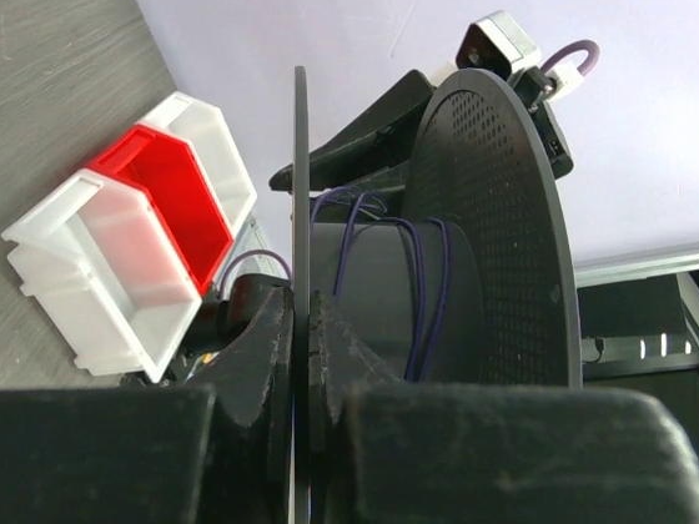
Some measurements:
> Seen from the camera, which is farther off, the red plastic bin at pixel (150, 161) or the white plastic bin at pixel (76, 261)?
I think the red plastic bin.
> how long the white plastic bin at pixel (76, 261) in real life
It comes to about 18.9 cm.
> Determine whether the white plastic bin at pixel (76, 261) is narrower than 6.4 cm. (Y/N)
N.
